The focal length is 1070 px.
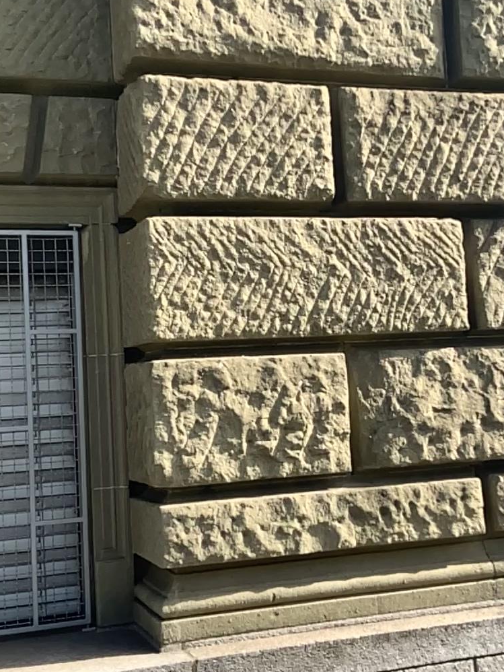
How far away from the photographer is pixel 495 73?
431 cm

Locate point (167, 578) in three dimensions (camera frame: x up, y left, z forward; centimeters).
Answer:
(-85, 30, 379)

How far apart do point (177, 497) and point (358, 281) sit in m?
1.04

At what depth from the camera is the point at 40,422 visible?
13.9 ft

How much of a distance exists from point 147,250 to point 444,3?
1.61m

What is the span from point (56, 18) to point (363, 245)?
1.46 metres

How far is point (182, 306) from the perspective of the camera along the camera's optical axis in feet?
12.5

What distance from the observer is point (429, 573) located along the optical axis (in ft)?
13.2

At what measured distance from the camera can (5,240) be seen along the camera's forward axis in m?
4.16

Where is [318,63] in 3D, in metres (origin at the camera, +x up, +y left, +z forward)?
(1.03, -0.25, 4.04)

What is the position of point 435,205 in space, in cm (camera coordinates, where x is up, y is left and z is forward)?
(51, -71, 414)

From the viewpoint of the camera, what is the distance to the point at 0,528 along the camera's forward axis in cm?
415

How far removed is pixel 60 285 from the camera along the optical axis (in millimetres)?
4266

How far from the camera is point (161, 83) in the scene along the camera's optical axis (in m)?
3.81

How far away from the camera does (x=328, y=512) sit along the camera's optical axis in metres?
3.89
